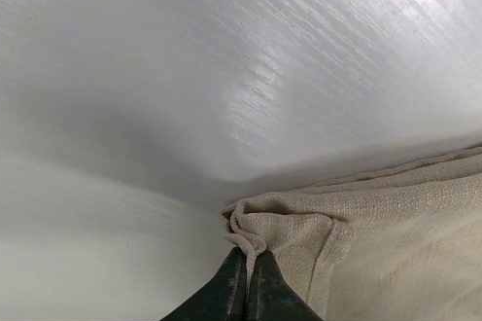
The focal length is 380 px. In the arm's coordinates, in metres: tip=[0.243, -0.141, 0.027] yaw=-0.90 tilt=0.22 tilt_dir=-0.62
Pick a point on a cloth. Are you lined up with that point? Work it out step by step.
Cloth: at (445, 240)
Spot straight below the gripper: (245, 222)
Gap right in the image ≈ 0.101 m
Gap up in the image ≈ -0.033 m
Image right, in the arm's axes = (cos(yaw), sin(yaw)) = (cos(-0.90), sin(-0.90)) = (0.622, -0.783)
Image up, in the arm's axes = (-sin(yaw), cos(yaw)) = (0.783, 0.622)
Move = gap right · image right + gap up · image up = 0.101 · (0.622, -0.783) + (-0.033) · (0.783, 0.622) = (0.037, -0.100) m
Goal = tip + move = (0.243, -0.141) + (0.037, -0.100) = (0.280, -0.241) m
Length of the move = √(0.037² + (-0.100)²) = 0.107 m
Lined up (within 0.02 m)? 0.107 ≥ 0.02, so no
